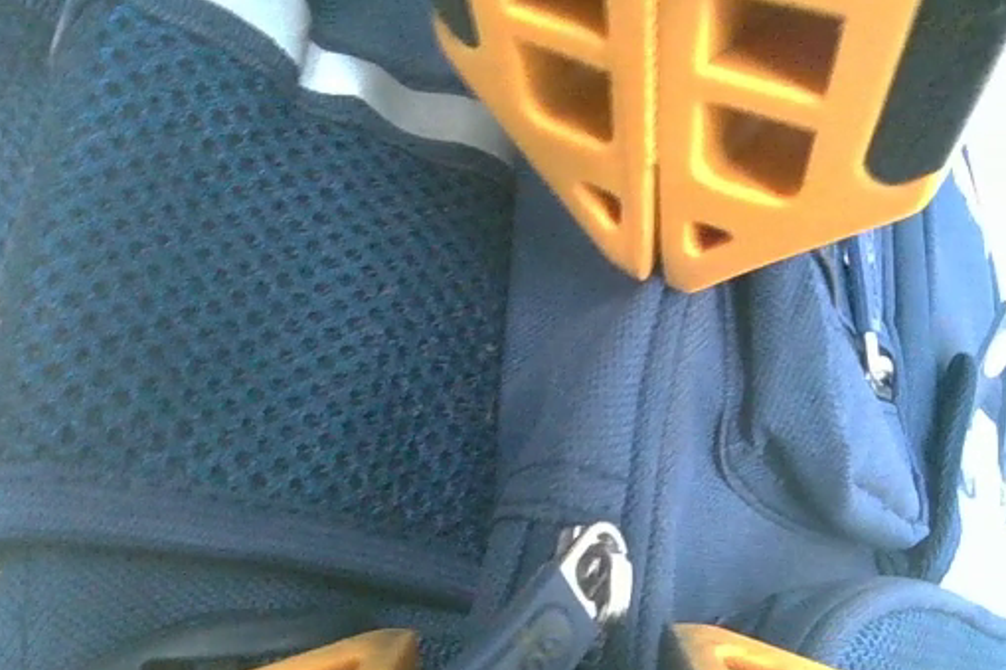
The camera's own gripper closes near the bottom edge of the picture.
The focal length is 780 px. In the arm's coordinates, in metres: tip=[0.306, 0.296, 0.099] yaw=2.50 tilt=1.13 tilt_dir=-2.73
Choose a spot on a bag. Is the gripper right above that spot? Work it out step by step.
Bag: pixel (315, 376)
Where the gripper would land: (542, 663)
Error right in the picture ≈ -0.029 m
Error up in the picture ≈ 0.032 m
Picture right, in the arm's axes = (cos(yaw), sin(yaw)) = (cos(2.50), sin(2.50)) = (-0.801, 0.598)
Picture up, in the arm's axes = (-sin(yaw), cos(yaw)) = (-0.598, -0.801)
Move = error right × picture right + error up × picture up = -0.029 × (-0.801, 0.598) + 0.032 × (-0.598, -0.801) = (0.004, -0.043) m
Target = tip + move = (0.306, 0.296) + (0.004, -0.043) = (0.310, 0.253) m
Distance to move = √(0.004² + (-0.043)²) = 0.043 m
Lined up (within 0.02 m)? 0.043 ≥ 0.02, so no
